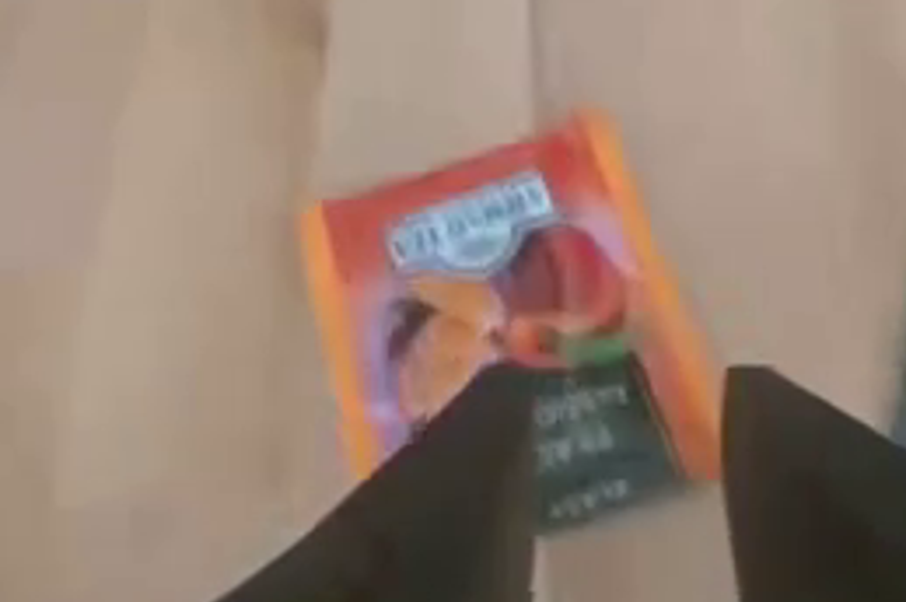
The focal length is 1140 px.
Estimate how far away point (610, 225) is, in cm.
21.2
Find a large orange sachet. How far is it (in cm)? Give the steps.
Position in the image: (487, 264)
Edges: (342, 398), (673, 287)
Size in the image = sqrt((673 - 342)^2 + (398 - 287)^2) = 349 px
Actual size: about 6.3 cm
Distance = focal length * actual size / size in the image = 1140 * 6.3 / 349 = 20.6 cm
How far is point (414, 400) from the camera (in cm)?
20.1
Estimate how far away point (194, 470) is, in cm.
20.3
